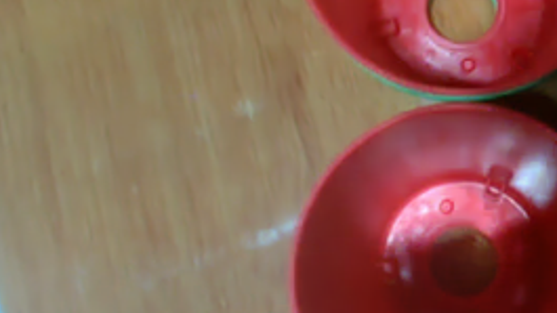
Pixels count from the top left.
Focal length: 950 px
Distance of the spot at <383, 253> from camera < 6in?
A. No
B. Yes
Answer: A
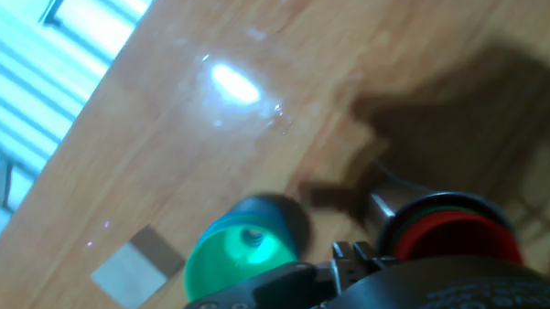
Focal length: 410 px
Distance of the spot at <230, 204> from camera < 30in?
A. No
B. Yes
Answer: B
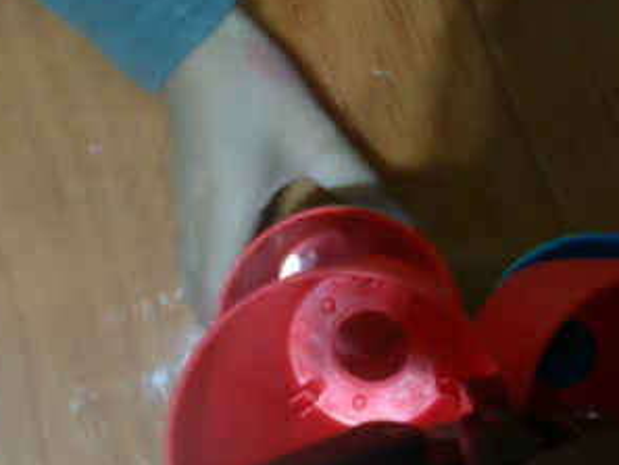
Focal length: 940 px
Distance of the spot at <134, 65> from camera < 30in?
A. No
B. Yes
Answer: B
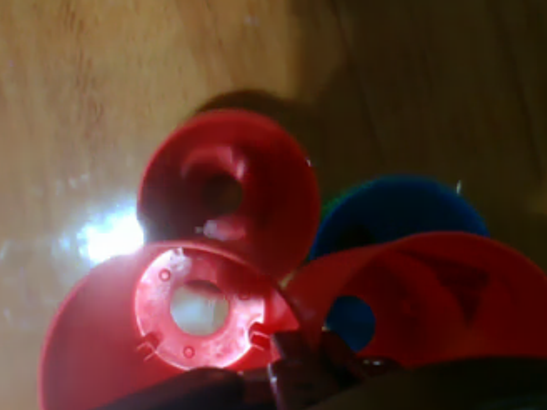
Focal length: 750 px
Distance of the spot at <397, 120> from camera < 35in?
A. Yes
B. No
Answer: A
